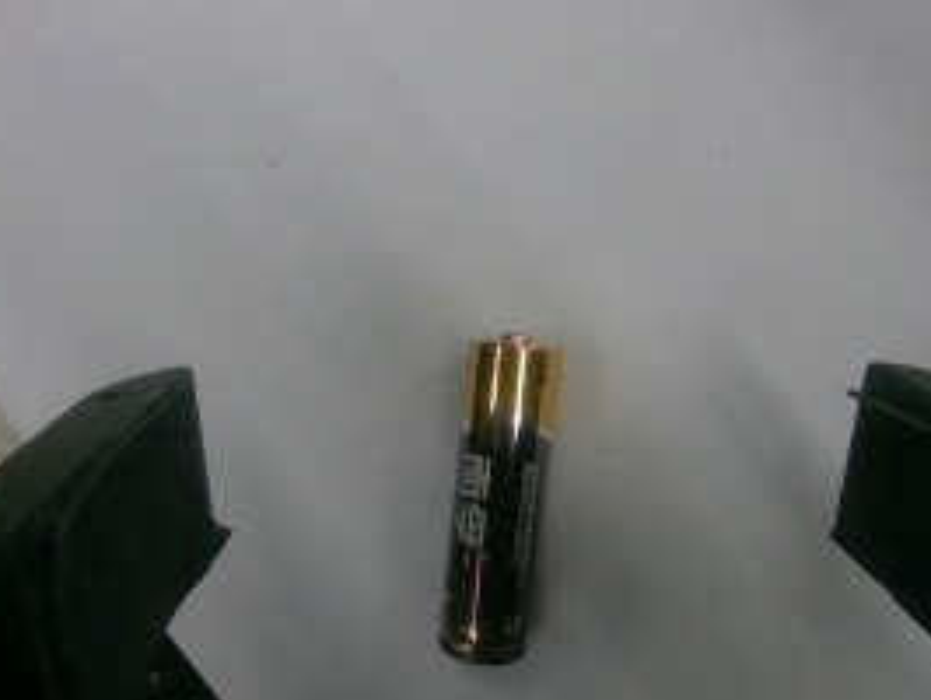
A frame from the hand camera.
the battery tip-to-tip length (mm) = 50
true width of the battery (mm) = 13
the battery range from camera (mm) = 112
